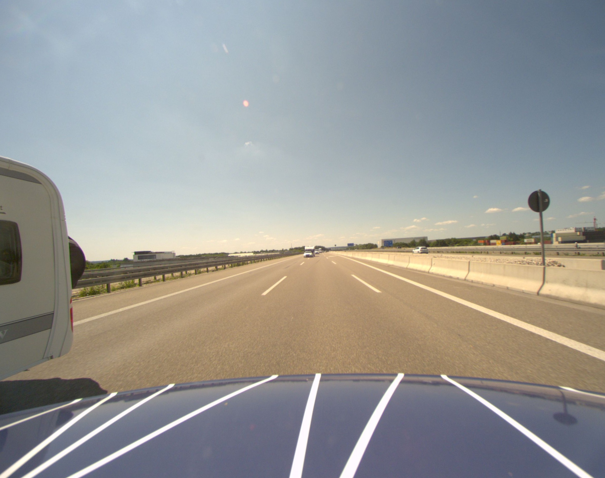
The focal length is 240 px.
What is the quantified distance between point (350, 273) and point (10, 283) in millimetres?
14925

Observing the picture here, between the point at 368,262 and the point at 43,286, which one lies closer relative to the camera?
the point at 43,286

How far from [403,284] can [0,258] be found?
1099cm

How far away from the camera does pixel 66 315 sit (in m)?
3.04

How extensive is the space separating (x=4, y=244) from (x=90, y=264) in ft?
3.13

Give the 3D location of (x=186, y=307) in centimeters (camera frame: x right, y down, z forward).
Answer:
(-363, 218, 792)

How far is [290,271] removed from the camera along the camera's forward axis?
19355 mm

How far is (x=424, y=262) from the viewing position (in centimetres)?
1442

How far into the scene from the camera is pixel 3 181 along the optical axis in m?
2.58

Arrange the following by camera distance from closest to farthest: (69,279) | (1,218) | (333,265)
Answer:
1. (1,218)
2. (69,279)
3. (333,265)

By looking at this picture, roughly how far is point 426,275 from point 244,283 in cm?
1005

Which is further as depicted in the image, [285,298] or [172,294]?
[172,294]

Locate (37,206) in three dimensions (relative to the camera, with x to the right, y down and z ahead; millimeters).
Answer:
(-2826, -337, 2865)

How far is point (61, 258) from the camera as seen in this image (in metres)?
3.05

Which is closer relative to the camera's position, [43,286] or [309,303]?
[43,286]

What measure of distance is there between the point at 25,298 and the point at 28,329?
0.32 m

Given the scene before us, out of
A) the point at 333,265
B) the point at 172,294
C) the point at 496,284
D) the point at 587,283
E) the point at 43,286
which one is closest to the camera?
the point at 43,286

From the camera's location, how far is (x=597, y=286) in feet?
16.7

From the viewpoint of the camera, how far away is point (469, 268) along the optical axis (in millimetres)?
9862

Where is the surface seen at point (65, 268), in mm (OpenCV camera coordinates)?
(-2778, 359, 3084)

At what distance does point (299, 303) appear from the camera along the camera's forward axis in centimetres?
758

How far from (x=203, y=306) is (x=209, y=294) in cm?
249

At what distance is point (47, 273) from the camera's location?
289 centimetres
